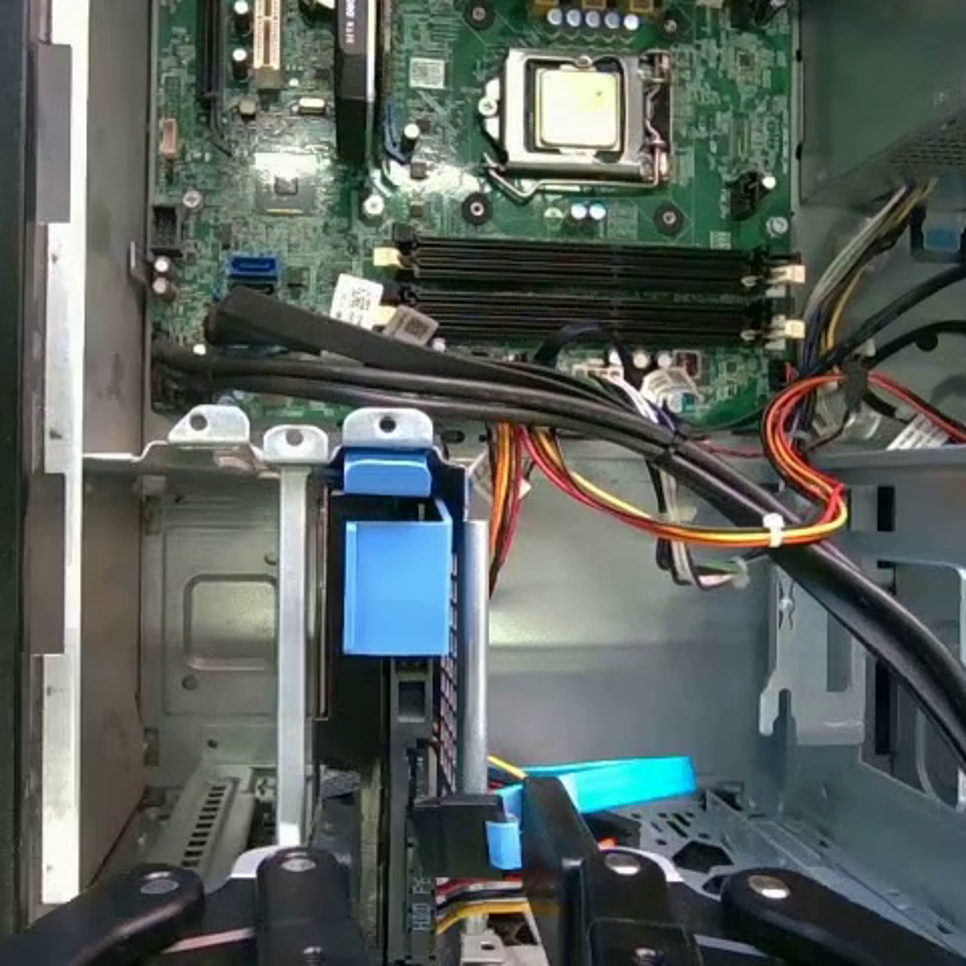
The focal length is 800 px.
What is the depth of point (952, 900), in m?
0.229
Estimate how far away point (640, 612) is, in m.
0.321
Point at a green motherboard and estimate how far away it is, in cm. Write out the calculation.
Location: (252, 180)
Edges: (153, 171), (787, 171)
Span in pixels = 787 - 153 = 634 px
Real span ≈ 24.4 cm
Distance from the camera = focal length × real span / span in pixels = 800 × 24.4 / 634 = 30.8 cm
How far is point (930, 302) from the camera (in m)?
0.322
